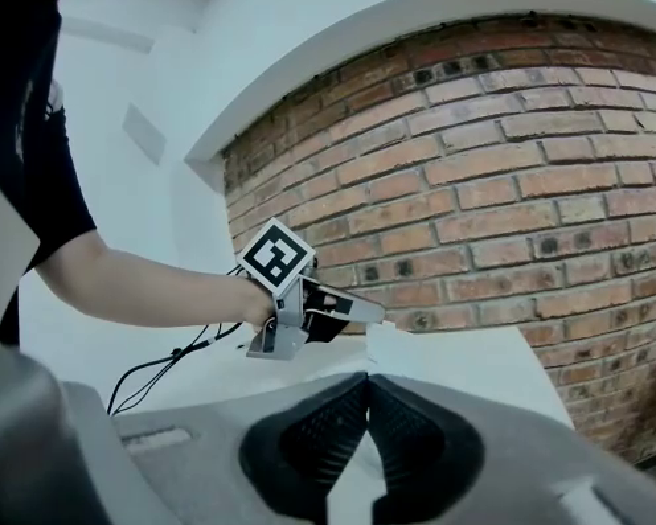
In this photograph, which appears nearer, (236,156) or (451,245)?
(451,245)

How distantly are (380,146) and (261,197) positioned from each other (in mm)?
397

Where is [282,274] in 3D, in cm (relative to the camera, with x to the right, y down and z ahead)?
(-4.9, 1.2, 21.5)

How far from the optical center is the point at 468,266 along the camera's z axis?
330mm

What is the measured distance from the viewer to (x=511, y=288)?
0.934 ft

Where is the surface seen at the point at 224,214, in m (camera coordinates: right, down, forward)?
(-0.399, -0.183, 0.737)

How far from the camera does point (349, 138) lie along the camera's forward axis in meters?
0.443

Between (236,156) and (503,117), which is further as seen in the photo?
(236,156)

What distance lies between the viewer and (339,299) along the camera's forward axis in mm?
237

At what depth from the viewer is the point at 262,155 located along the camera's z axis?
61.1cm

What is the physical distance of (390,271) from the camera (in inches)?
16.59

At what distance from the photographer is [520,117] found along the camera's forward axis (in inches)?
9.24

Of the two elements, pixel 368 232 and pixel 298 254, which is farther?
pixel 368 232

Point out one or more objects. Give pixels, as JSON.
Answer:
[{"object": "pack", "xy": [392, 335]}]

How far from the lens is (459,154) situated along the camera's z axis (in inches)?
12.49

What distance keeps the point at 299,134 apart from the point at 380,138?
0.804 feet

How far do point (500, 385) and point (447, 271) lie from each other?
23.3 cm

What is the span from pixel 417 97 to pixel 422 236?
12.42 inches
